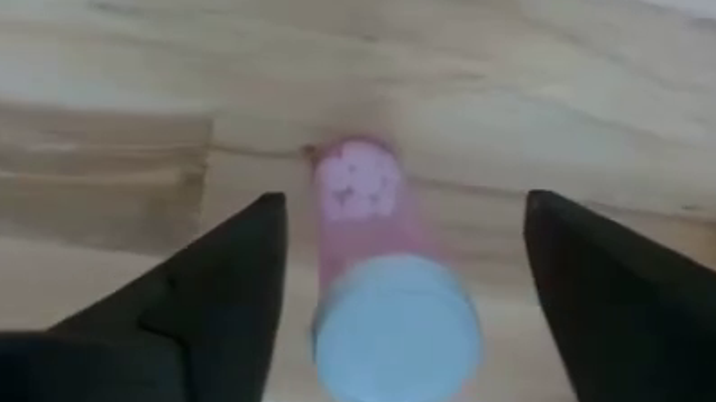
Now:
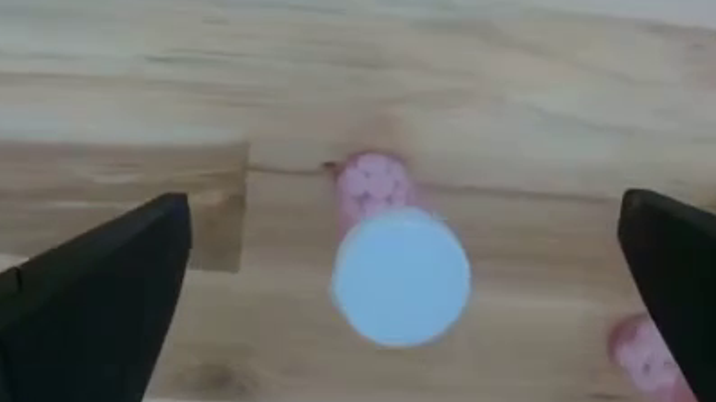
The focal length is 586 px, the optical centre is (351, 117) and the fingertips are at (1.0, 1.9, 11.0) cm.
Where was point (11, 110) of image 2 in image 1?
out of view
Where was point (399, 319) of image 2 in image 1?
[394, 386]
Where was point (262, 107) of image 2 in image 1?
[232, 76]
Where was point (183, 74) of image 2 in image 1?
[137, 28]
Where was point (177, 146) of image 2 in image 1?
[126, 115]
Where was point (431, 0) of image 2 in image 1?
out of view
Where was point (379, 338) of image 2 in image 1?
[370, 399]
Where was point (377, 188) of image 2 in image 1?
[363, 184]
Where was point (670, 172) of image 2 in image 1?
[689, 184]
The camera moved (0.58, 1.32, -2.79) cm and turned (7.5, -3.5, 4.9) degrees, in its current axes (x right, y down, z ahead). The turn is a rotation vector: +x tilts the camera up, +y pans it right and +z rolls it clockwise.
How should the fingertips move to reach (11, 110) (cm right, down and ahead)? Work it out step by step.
Same point in image 1: out of view, so can't triangulate
Depth by eye ≈ 16.1 cm
Right of the camera = (x - centre x) · depth / focal length = (11 - 351) · 16.1 / 586 = -9.3 cm
Down from the camera = (y - centre y) · depth / focal length = (110 - 117) · 16.1 / 586 = -0.2 cm
From the fingertips = (right, down, depth) - fingertips = (-9.3, -0.2, 16.1) - (1.0, 1.9, 11.0) = (-10.3, -2.1, 5.1) cm
If I closed now, would that point be between the fingertips? no
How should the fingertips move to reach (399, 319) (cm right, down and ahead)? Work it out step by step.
Same point in image 1: (394, 386)
Lens distortion: small
Corrected for the turn = (394, 386) rotated by (-7.5, 3.5, -4.9) degrees = (463, 481)
Shift in y = 481 - 319 = 162 px
Pixels from centre = 481 - 117 = 364 px
Depth = (focal length · move down - pixels from centre · move ahead) / shift = (586 · 1.32 - 364 · (-2.79)) / 162 = (773.52 - (-1015.56)) / 162 = 1789.08 / 162 = 11.0 cm
Right of the camera = (x - centre x) · depth / focal length = (399 - 351) · 11.0 / 586 = 0.9 cm
Down from the camera = (y - centre y) · depth / focal length = (319 - 117) · 11.0 / 586 = 3.8 cm
From the fingertips = (right, down, depth) - fingertips = (0.9, 3.8, 11.0) - (1.0, 1.9, 11.0) = (-0.1, 1.9, 0.0) cm
If I closed now, would that point be between the fingertips? no
